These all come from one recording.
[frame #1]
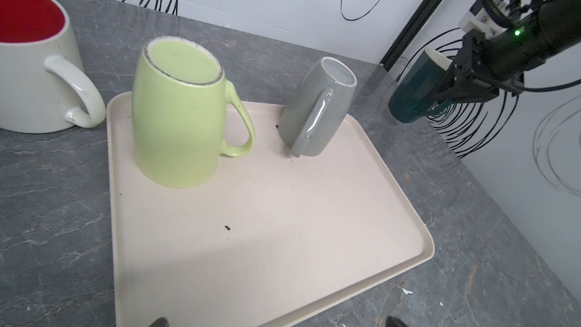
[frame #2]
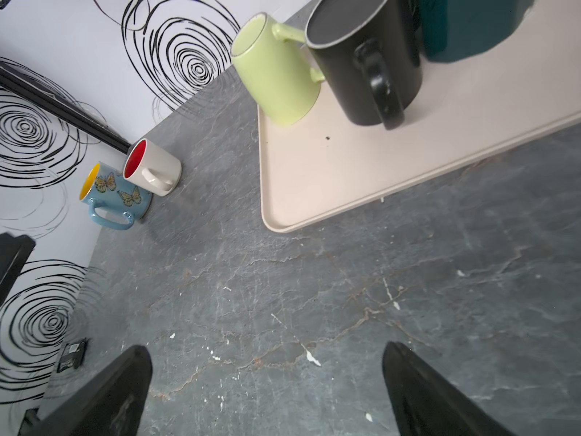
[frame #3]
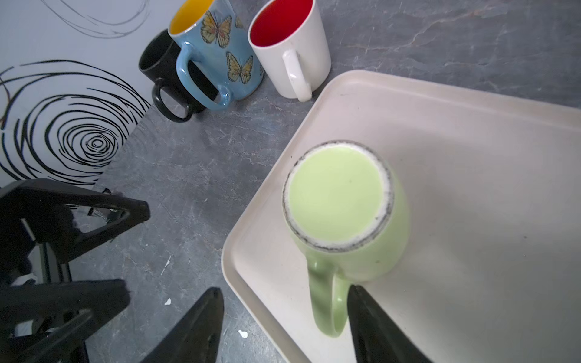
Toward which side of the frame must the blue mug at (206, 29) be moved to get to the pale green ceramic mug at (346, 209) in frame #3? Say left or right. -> right
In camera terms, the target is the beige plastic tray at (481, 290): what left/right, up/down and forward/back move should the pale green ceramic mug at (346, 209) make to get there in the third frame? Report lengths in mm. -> 109 millimeters right, then 59 millimeters down, then 43 millimeters forward
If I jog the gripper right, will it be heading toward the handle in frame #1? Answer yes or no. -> no
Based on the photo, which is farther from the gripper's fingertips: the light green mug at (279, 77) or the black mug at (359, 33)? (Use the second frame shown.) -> the light green mug
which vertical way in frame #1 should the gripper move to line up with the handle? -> up
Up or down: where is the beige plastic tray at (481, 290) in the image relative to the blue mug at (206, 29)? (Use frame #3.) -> down
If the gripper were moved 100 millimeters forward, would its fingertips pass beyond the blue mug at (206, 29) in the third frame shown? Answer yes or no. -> no
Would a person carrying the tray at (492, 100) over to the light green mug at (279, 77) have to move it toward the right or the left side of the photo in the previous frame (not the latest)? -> left
